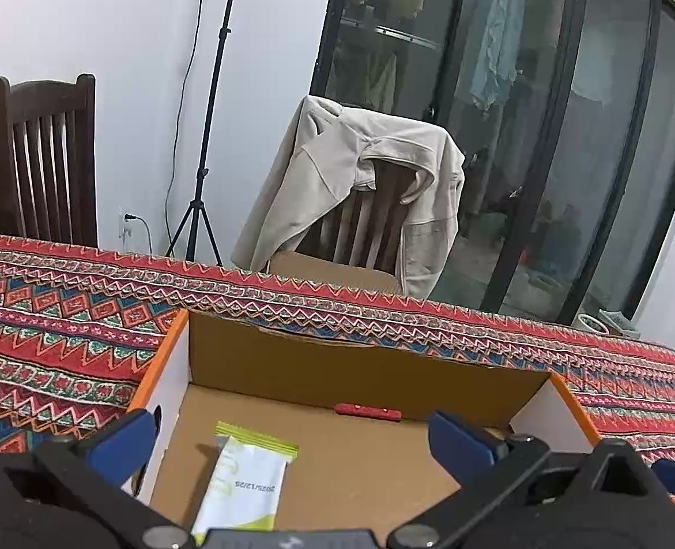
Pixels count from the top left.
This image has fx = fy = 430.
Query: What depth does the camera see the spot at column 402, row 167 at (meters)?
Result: 1.173 m.
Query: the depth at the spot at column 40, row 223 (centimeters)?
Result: 70.0 cm.
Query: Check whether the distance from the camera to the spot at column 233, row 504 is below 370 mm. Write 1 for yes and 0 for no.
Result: 1
